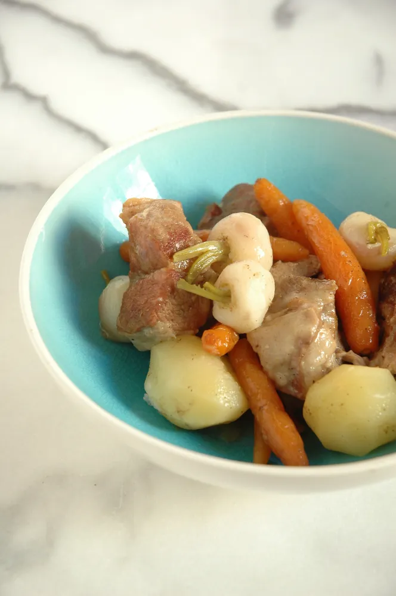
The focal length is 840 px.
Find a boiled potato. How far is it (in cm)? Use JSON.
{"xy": [193, 384], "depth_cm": 37.7}
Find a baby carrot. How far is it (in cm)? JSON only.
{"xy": [343, 276], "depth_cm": 41.0}
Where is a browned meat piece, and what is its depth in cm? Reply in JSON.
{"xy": [158, 275], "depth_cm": 39.9}
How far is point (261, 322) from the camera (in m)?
0.392
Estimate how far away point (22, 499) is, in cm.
39.0
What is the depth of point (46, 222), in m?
0.423
